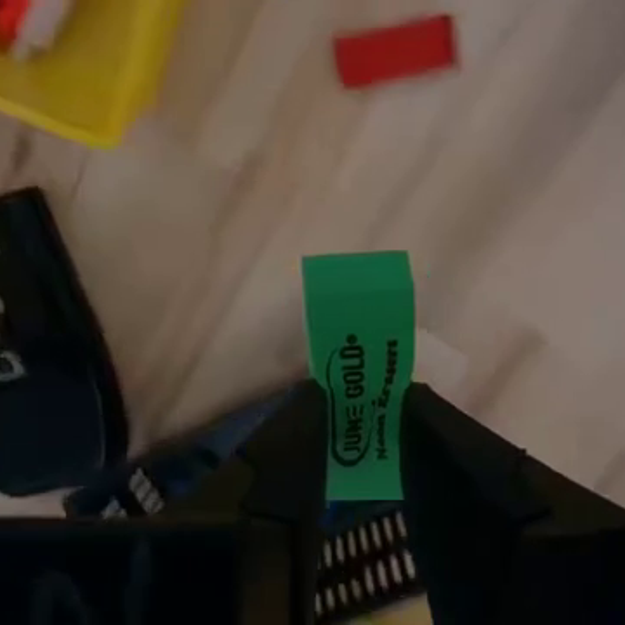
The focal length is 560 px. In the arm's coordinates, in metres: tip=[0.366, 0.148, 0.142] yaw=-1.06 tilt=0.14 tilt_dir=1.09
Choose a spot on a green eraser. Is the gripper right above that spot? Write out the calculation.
Green eraser: at (358, 375)
Going straight down, the gripper lands at: (371, 415)
Gap right in the picture ≈ -0.003 m
Gap up in the picture ≈ 0.011 m
Picture right, in the arm's axes = (cos(yaw), sin(yaw)) = (cos(-1.06), sin(-1.06)) = (0.489, -0.872)
Picture up, in the arm's axes = (-sin(yaw), cos(yaw)) = (0.872, 0.489)
Move = gap right · picture right + gap up · picture up = -0.003 · (0.489, -0.872) + 0.011 · (0.872, 0.489) = (0.008, 0.008) m
Target = tip + move = (0.366, 0.148) + (0.008, 0.008) = (0.374, 0.156) m
Distance to move = √(0.008² + 0.008²) = 0.011 m
Lined up (within 0.02 m)? 0.011 < 0.02, so yes
